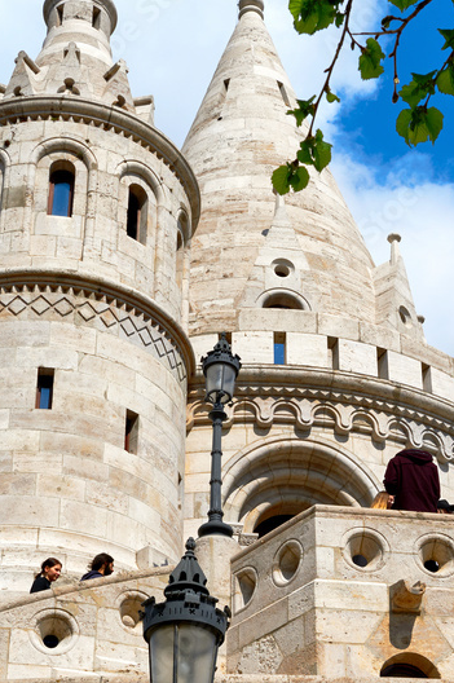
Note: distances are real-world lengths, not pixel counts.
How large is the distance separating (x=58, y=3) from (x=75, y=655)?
50.7 ft

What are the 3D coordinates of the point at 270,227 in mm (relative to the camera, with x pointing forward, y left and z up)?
(27694, -857, 2214)

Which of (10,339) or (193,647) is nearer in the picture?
(193,647)

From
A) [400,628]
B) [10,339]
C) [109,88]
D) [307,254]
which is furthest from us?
[307,254]

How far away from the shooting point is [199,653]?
8.09 metres

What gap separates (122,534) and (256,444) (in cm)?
510

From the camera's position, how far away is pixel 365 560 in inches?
537

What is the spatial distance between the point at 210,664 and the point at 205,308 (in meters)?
18.4

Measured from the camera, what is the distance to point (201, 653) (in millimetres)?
8092

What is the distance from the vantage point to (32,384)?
19.5 metres

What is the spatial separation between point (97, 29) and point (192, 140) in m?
6.54

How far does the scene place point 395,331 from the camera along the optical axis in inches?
1007

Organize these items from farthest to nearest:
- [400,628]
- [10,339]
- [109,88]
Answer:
[109,88] → [10,339] → [400,628]

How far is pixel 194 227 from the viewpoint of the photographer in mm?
24140

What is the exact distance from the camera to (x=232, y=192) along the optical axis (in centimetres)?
2938

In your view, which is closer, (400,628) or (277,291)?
(400,628)

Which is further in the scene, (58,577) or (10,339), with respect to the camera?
(10,339)

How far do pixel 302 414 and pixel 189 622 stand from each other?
15.5 m

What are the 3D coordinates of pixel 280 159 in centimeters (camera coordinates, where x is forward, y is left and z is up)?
(2994, -111, 379)

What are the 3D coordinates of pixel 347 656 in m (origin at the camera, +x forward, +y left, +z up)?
(12.61, -1.09, -2.85)

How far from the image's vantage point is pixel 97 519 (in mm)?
18520

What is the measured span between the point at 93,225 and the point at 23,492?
464cm

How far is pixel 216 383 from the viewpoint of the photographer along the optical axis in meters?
15.8
